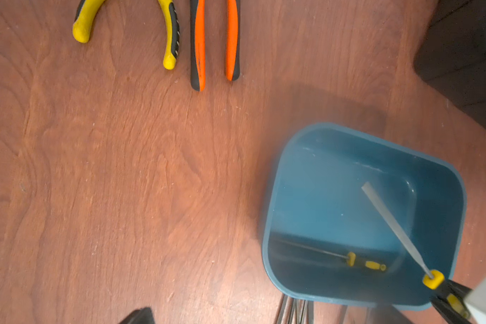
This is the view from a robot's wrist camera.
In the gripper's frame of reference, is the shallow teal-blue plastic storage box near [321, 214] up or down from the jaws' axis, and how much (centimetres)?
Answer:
Down by 9.2 centimeters.
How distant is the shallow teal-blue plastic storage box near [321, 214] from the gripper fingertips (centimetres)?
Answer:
22.6 centimeters.
